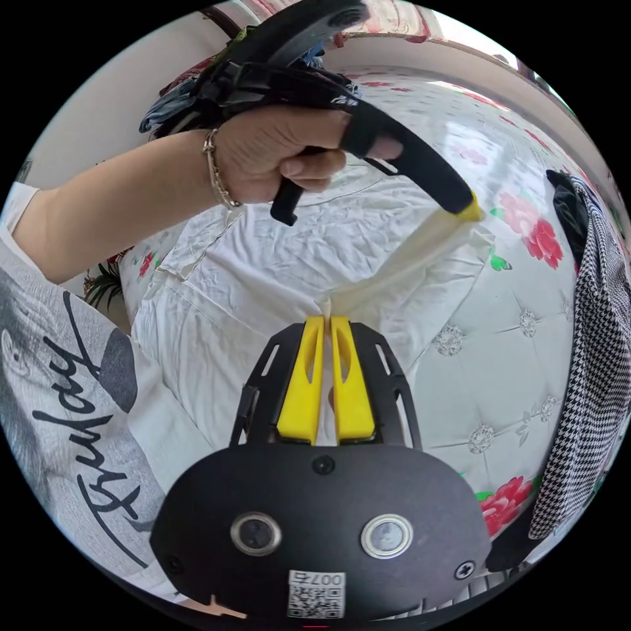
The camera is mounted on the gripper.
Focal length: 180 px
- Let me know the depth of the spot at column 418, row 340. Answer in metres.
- approximately 0.145 m
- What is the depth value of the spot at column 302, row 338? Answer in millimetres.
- approximately 96 mm
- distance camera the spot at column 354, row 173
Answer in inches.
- approximately 7.9 in
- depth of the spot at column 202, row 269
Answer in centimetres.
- approximately 24.0 cm
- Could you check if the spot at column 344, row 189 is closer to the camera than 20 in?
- yes
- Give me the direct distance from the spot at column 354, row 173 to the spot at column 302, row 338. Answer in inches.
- approximately 9.5 in
